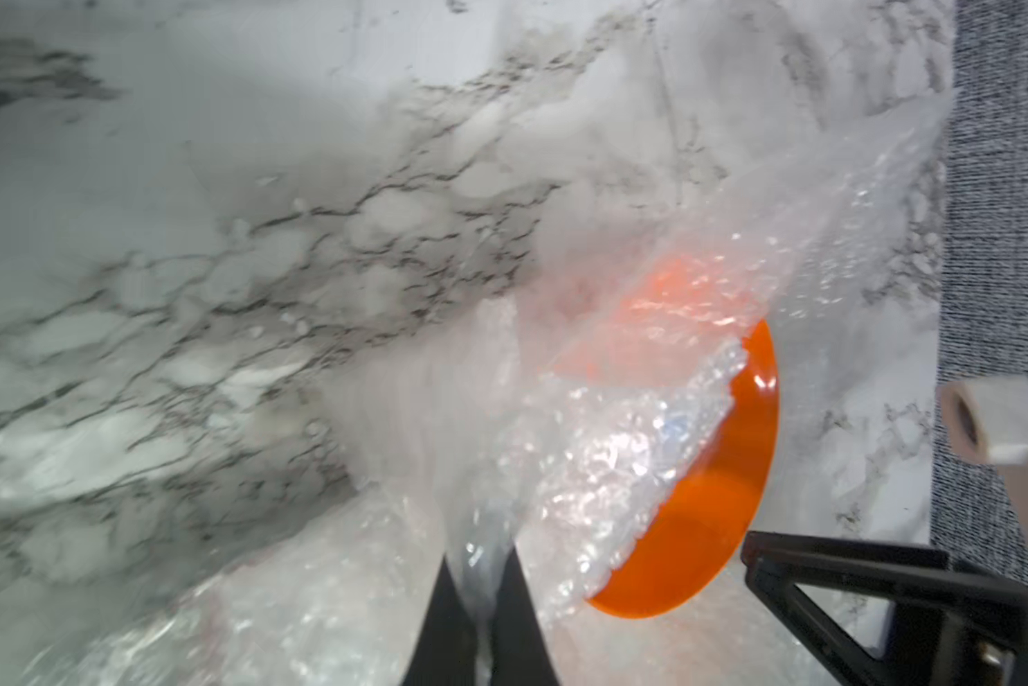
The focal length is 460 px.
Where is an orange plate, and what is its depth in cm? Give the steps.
Location: (687, 545)
Edge pixels: (637, 618), (777, 383)
Apparent span = √((777 - 637)² + (618 - 383)²) = 274 px
Actual span ≈ 12.0 cm
Depth = focal length × actual span / apparent span = 460 × 12.0 / 274 = 20.1 cm
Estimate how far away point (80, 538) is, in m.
0.125
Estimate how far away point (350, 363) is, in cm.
15.7
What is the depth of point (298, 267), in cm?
14.8
